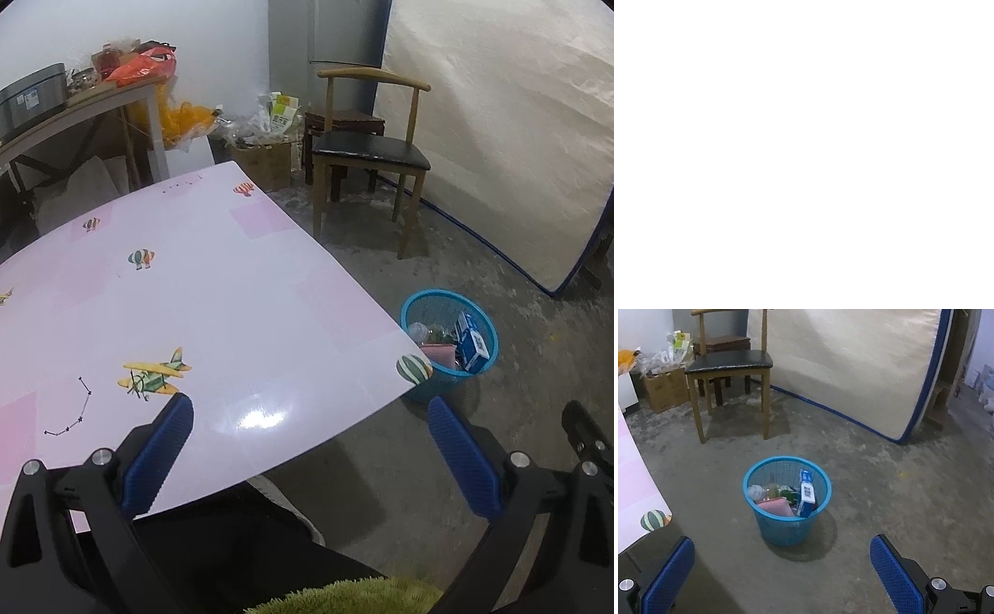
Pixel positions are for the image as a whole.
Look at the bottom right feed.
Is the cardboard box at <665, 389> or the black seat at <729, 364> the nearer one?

the black seat

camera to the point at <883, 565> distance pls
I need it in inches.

3.7 inches

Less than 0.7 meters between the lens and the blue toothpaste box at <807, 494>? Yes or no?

yes

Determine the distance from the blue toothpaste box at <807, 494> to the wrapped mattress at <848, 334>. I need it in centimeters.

106.9 centimeters

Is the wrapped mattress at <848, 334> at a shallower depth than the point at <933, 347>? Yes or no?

no

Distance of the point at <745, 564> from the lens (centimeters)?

60.7 centimeters

